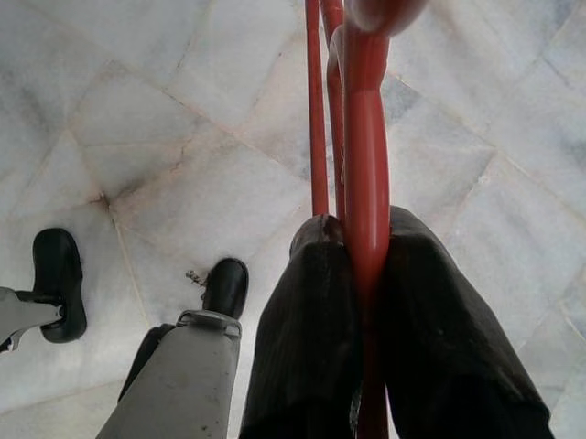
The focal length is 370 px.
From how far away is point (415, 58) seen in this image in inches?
27.41

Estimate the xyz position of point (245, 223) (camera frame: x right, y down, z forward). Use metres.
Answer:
(-0.085, 0.017, 0.667)

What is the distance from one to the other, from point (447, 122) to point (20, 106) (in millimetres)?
761

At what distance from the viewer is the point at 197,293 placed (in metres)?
0.662

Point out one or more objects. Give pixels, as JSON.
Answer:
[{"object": "red hanger", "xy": [363, 137]}]

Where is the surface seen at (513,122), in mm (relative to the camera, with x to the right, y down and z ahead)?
(423, -177, 715)

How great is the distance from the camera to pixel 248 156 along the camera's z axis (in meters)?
0.665

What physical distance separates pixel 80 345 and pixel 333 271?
73.4 centimetres

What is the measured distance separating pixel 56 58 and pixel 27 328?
448 mm

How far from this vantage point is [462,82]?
2.314 ft

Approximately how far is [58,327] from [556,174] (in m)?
0.945

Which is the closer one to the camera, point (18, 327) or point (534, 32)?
point (18, 327)

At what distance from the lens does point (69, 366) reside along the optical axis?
651 mm

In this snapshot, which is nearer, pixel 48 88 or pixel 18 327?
pixel 18 327

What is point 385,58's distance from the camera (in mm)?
73

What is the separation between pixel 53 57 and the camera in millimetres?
639

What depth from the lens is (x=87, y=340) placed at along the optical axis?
25.62 inches
